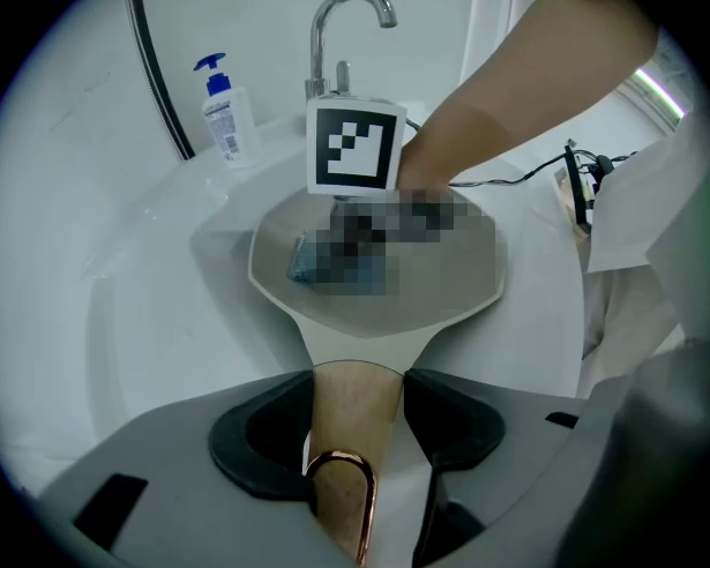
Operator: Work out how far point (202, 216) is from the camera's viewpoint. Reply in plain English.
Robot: The picture puts point (202, 216) at a depth of 7 in.
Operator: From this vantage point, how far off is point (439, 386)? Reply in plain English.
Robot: Measured from the camera, point (439, 386) is 2 in away.
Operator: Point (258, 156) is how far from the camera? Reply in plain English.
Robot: The camera sees point (258, 156) at a depth of 8 in.
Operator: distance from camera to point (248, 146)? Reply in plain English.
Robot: In this image, the depth of point (248, 146) is roughly 7 in.
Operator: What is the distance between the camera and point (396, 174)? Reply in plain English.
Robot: Along the camera's viewing axis, point (396, 174) is 4 in out.
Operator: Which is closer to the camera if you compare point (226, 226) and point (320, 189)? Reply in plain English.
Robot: Comparing point (226, 226) with point (320, 189), the nearer to the camera is point (320, 189).
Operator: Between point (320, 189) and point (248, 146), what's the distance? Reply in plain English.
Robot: Measured point to point, point (320, 189) and point (248, 146) are 8 in apart.
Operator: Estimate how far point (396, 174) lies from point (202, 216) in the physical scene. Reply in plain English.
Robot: In the real scene, point (202, 216) and point (396, 174) are separated by 10 in, point to point.
